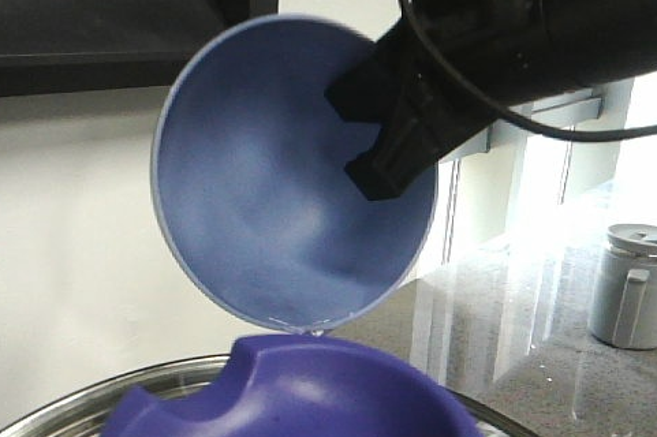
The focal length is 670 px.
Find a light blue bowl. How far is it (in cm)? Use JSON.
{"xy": [265, 219], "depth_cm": 35.7}
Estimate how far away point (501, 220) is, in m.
1.71
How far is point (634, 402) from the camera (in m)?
0.66
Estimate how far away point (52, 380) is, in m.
0.53
